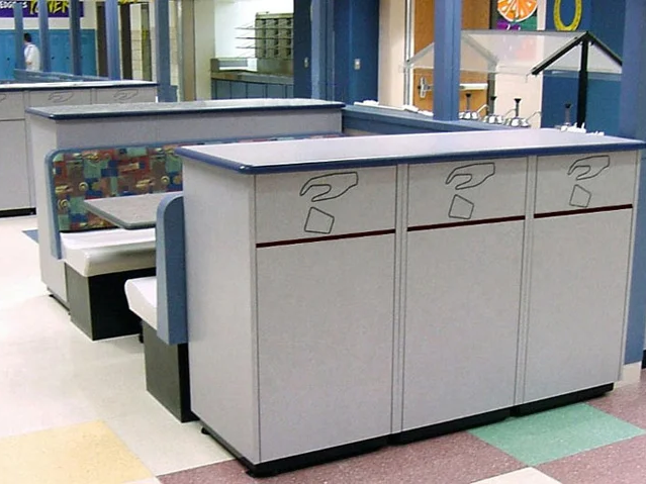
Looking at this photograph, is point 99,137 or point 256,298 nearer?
point 256,298

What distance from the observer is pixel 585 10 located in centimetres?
751

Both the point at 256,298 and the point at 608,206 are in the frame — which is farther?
the point at 608,206

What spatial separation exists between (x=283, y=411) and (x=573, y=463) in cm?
115

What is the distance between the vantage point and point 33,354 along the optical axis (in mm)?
4822

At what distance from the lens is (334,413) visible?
3.46 metres

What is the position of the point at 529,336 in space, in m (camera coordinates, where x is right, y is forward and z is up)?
(0.88, 3.87, -0.41)

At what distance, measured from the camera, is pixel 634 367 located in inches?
172

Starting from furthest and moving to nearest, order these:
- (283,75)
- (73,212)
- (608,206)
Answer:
(283,75) > (73,212) > (608,206)

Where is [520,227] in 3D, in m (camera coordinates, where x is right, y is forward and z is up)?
(0.82, 3.75, 0.06)

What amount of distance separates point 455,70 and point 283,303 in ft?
8.28

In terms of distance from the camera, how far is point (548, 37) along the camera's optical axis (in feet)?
19.9

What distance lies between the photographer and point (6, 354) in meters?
4.82

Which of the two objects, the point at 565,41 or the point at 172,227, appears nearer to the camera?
the point at 172,227

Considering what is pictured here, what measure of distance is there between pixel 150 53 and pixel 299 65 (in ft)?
20.8

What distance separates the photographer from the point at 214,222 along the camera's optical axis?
342 centimetres

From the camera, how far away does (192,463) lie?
3.53m

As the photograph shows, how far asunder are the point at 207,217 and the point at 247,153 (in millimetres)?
288

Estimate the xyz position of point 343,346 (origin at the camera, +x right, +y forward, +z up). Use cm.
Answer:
(8, 343, -39)

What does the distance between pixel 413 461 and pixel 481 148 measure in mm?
1273

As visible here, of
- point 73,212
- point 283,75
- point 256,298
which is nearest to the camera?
point 256,298

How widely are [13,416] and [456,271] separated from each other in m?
2.01

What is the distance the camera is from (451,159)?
352cm
